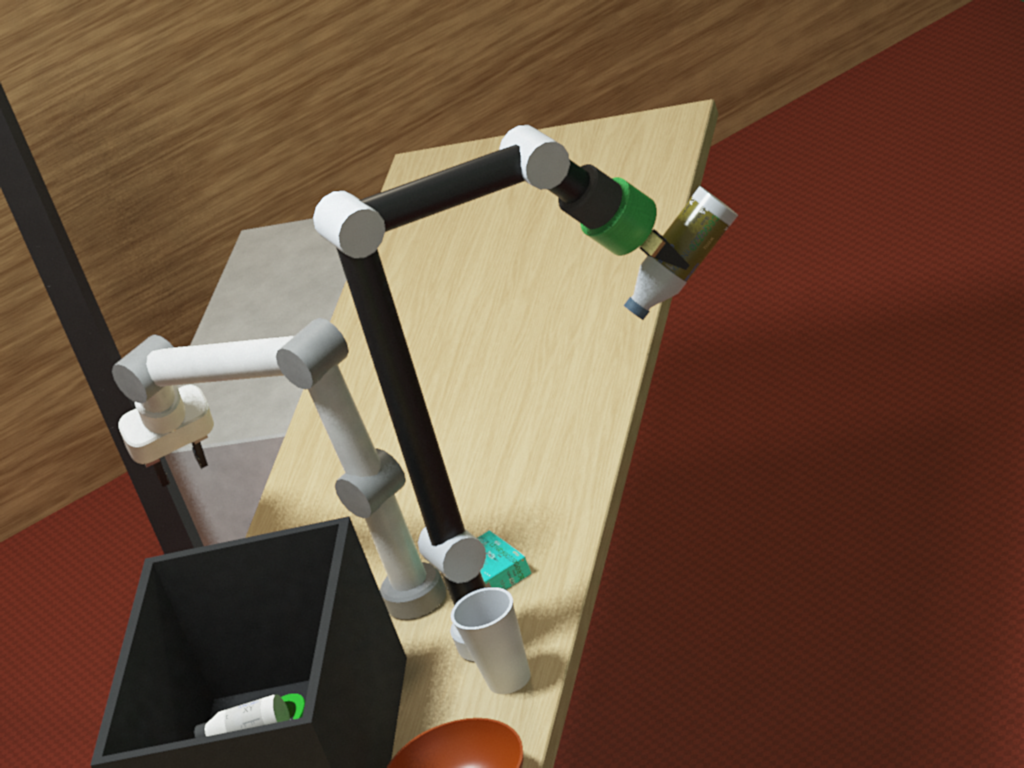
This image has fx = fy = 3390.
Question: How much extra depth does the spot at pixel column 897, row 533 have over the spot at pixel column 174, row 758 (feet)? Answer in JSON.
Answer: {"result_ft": 6}

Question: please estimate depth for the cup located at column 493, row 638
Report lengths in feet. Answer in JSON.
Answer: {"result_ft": 13}

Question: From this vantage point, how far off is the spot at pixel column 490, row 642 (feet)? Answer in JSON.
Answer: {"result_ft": 13}

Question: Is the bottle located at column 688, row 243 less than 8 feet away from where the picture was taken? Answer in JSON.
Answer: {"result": false}

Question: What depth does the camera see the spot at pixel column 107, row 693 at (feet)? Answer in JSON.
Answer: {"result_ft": 19}

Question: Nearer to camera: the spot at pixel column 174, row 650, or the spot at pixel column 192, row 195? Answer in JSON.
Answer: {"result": "spot at pixel column 174, row 650"}

